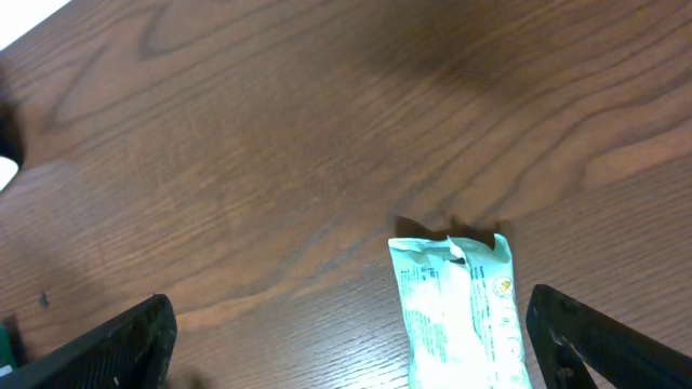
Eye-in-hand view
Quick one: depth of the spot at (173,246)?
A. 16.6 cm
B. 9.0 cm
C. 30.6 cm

C

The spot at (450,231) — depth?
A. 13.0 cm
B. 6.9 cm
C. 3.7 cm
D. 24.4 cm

D

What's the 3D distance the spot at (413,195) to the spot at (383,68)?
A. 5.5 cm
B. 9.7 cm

B

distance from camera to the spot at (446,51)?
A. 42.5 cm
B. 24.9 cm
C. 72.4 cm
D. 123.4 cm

B

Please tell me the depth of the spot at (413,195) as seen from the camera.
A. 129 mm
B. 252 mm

B

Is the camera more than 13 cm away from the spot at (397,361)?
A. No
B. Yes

B

